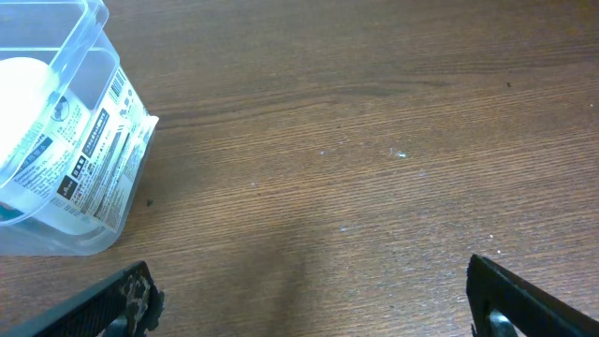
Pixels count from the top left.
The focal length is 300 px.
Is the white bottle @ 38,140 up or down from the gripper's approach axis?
up
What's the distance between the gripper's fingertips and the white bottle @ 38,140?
0.132 metres
